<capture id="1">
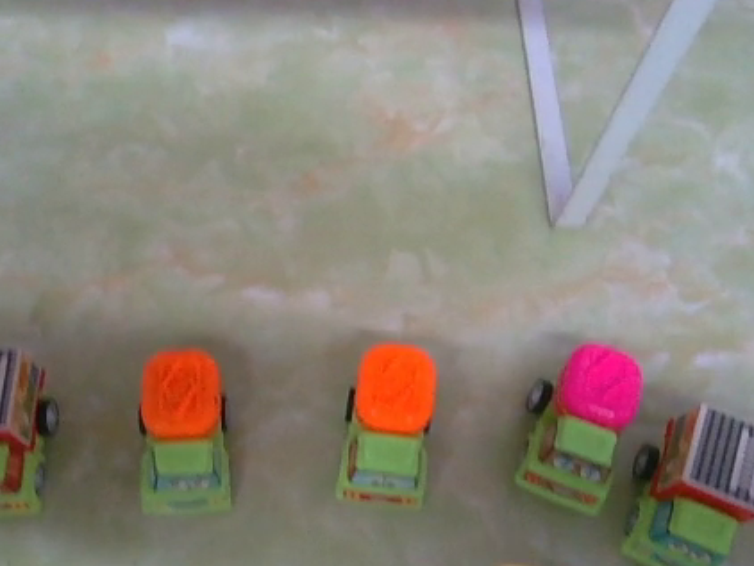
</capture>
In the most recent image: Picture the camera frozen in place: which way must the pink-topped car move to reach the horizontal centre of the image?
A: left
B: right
A
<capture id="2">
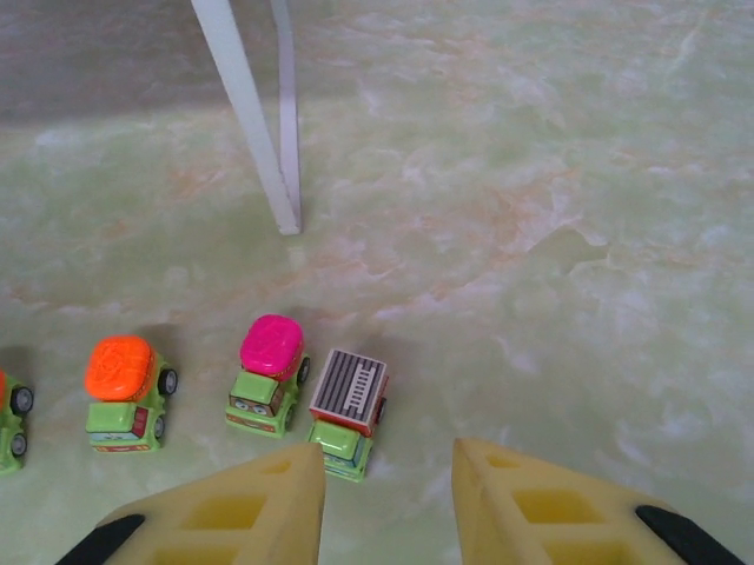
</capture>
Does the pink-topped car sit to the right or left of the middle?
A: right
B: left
B
